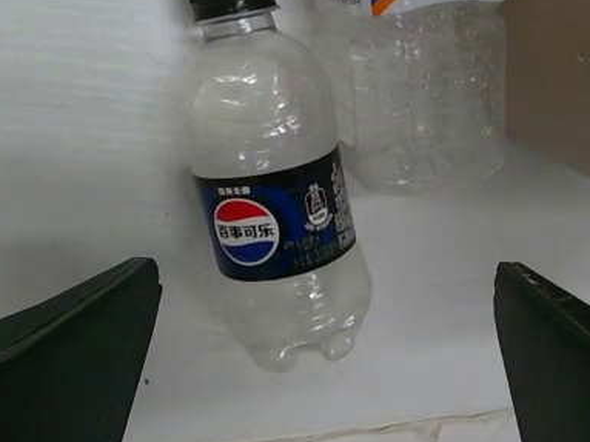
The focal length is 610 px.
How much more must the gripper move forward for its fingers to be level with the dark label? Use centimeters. It's 5.1 centimetres.
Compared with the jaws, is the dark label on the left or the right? Left, I think.
